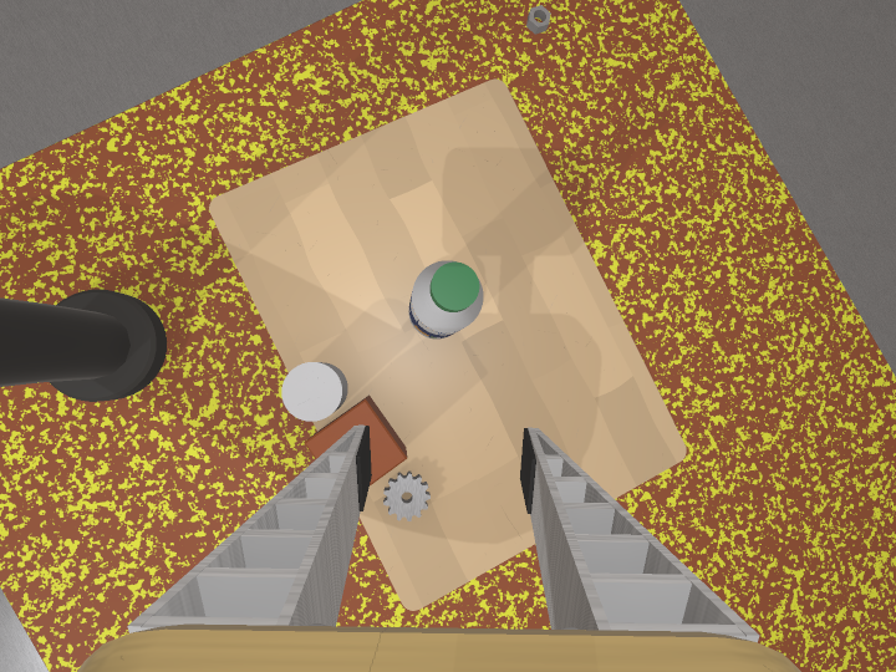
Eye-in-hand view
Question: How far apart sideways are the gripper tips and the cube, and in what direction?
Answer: Left by 5.2 centimetres.

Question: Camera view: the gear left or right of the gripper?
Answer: Left.

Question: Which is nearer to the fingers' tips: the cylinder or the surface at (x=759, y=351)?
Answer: The cylinder.

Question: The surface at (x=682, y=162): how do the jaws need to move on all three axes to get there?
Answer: Right by 22.6 centimetres, up by 7.0 centimetres, forward by 38.2 centimetres.

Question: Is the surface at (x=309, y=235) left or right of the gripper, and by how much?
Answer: Left by 12.3 centimetres.

